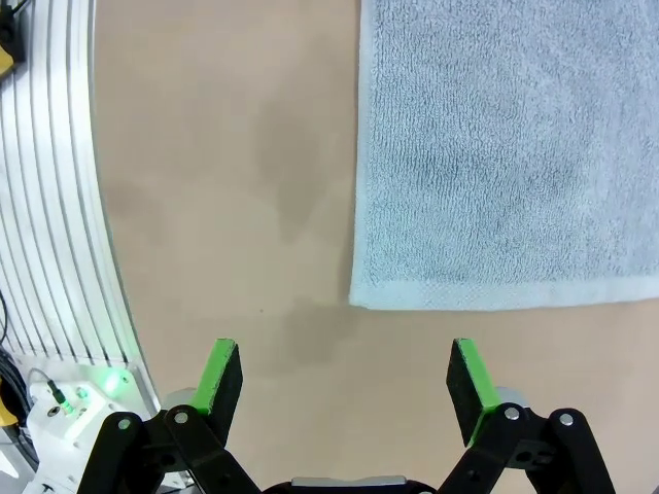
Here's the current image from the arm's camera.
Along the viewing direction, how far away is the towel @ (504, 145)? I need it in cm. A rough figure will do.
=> 16
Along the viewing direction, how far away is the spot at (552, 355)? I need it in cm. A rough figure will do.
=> 21
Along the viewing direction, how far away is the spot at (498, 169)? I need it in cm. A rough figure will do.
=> 17
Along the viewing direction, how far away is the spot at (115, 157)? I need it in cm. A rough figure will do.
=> 17
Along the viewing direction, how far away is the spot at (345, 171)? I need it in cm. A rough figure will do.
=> 17
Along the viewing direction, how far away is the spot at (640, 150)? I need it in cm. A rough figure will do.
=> 16
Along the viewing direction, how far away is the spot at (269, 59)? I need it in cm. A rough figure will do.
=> 15
